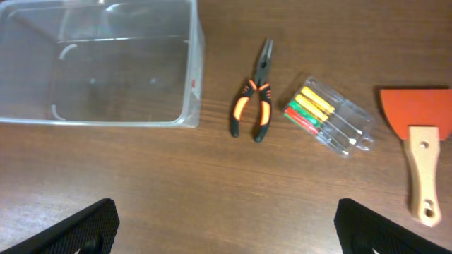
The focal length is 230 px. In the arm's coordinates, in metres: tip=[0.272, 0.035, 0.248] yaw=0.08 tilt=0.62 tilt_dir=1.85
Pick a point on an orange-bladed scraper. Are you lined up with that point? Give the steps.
Orange-bladed scraper: at (418, 108)
Where the gripper would land, going straight down: (248, 179)
Offset right in the image ~ 0.238 m
Offset up in the image ~ 0.099 m
Image right, in the arm's axes = (cos(yaw), sin(yaw)) = (cos(0.08), sin(0.08)) = (0.997, 0.080)
Image up, in the arm's axes = (-sin(yaw), cos(yaw)) = (-0.080, 0.997)
Move = offset right * image right + offset up * image up = 0.238 * (0.997, 0.080) + 0.099 * (-0.080, 0.997) = (0.229, 0.118) m
New position = tip + move = (0.272, 0.035) + (0.229, 0.118) = (0.501, 0.153) m
Distance to move = sqrt(0.229**2 + 0.118**2) = 0.258 m
Lined up (within 0.02 m)? 0.258 >= 0.02, so no
